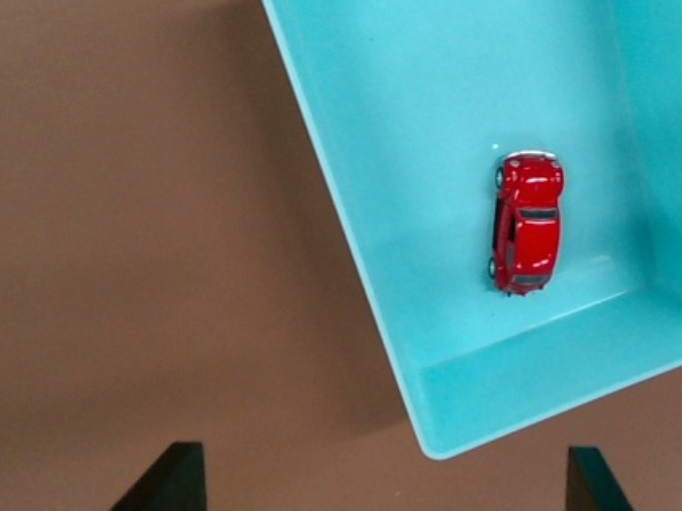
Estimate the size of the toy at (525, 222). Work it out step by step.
Actual size ~ 10.7 cm
Endpoints: (520, 294), (532, 150)
Size in pixels = sqrt((532 - 520)**2 + (294 - 150)**2) = 144 px
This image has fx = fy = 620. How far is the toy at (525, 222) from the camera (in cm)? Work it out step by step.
Depth = focal length * actual size / size in pixels = 620 * 10.7 / 144 = 46.1 cm
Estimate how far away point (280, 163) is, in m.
0.422
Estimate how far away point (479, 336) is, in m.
0.494
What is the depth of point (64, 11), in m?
0.370
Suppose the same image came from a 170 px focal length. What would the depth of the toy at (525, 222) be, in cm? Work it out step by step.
Depth = focal length * actual size / size in pixels = 170 * 10.7 / 144 = 12.6 cm
